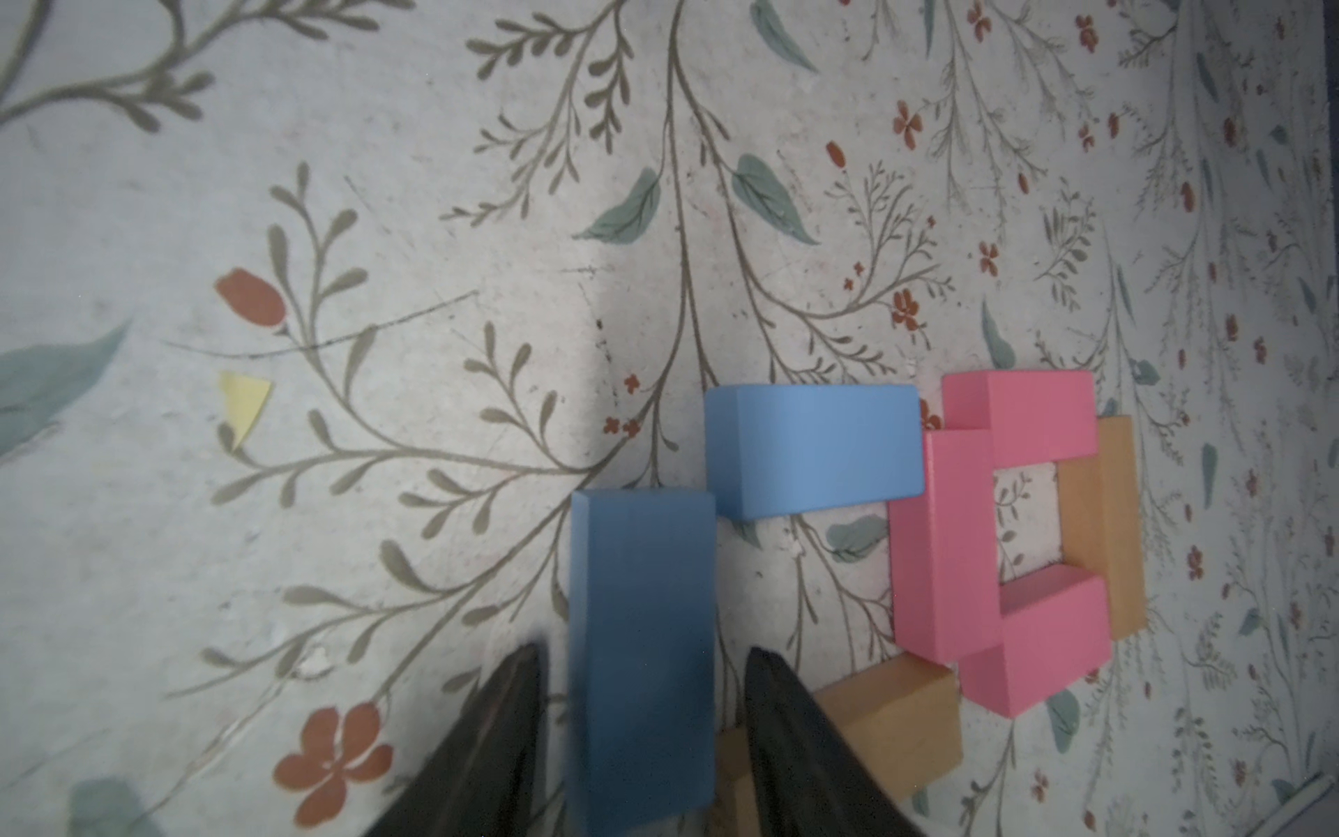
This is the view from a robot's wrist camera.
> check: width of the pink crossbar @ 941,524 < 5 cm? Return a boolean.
True
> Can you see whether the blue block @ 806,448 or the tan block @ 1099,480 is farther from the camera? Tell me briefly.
The tan block lies farther out.
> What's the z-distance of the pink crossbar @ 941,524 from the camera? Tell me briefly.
Looks like 13.2 cm.
